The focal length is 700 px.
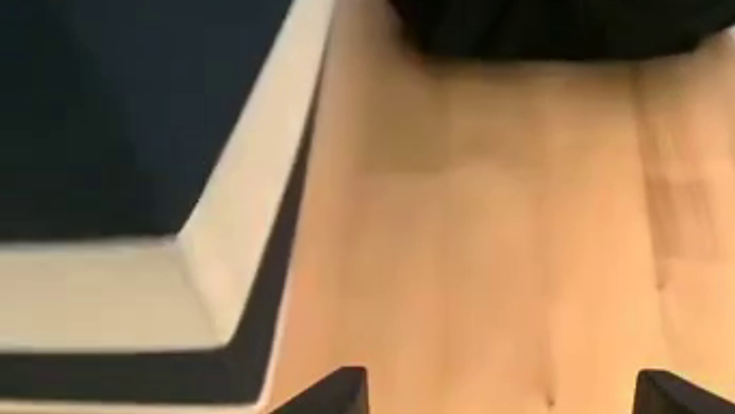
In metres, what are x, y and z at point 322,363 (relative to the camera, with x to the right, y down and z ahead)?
(-0.019, 0.067, 0.296)

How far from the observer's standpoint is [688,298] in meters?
0.307

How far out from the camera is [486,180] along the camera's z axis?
35.7 cm

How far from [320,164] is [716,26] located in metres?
0.229

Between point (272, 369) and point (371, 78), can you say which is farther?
point (371, 78)

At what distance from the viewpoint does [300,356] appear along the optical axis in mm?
299

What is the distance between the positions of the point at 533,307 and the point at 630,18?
0.553 feet

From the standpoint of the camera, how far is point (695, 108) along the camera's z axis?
38.4cm

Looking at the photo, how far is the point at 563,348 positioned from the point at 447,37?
0.184 meters

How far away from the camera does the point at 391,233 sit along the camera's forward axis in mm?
339

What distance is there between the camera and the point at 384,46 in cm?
42.9

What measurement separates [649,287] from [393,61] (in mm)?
199

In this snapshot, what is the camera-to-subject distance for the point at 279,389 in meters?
0.289

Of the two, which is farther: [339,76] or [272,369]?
[339,76]

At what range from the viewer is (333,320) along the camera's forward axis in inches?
12.17

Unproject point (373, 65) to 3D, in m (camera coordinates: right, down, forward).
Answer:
(0.005, -0.081, 0.417)

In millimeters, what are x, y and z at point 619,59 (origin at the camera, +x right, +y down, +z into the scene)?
(141, -82, 389)

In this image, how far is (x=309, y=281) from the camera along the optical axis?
12.74 inches

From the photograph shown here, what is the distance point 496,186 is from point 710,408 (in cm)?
27.6

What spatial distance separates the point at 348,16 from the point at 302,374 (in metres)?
0.245
